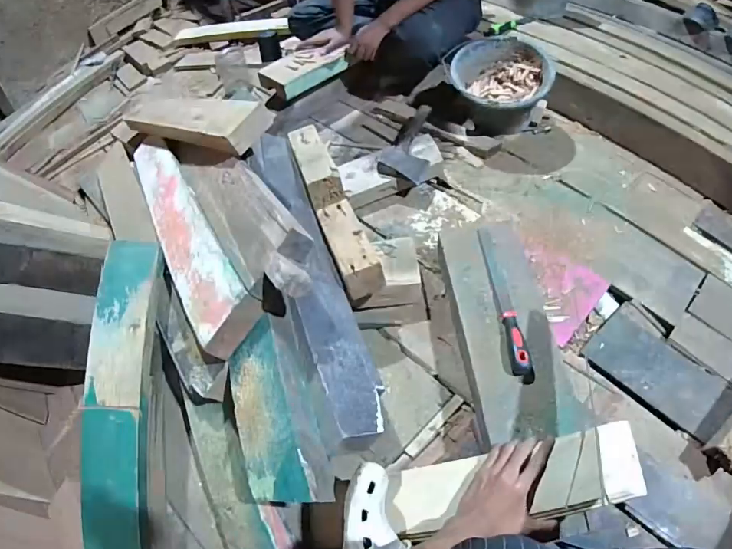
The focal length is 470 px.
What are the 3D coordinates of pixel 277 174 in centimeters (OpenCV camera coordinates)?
(-19.0, -20.9, 96.6)

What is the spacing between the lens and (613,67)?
42.29 inches

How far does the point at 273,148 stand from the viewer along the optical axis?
1050mm

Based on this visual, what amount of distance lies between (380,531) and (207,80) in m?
1.514

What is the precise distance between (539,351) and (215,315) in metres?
0.483

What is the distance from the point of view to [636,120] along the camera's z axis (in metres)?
0.986

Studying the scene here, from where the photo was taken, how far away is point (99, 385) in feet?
2.067

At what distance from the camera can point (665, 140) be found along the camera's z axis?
38.00 inches

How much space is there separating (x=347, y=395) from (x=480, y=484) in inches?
8.01

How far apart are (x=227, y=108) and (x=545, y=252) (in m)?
0.687

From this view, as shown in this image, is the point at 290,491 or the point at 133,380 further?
the point at 133,380

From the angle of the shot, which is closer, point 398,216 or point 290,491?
point 290,491

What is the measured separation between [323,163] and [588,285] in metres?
0.570

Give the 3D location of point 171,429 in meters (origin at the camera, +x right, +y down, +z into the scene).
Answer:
(-0.368, 0.272, 0.781)

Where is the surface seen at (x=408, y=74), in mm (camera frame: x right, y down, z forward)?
(101, -572, 1263)

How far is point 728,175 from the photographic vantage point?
91.0 cm

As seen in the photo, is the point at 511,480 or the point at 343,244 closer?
the point at 511,480

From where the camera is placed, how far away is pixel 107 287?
703mm

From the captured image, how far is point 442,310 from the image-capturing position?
0.843 meters

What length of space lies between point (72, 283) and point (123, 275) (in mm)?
197

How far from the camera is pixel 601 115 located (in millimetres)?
1041

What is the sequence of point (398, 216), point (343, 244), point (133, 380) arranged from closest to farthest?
point (133, 380), point (343, 244), point (398, 216)

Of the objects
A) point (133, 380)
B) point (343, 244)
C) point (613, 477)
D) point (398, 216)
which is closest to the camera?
point (613, 477)
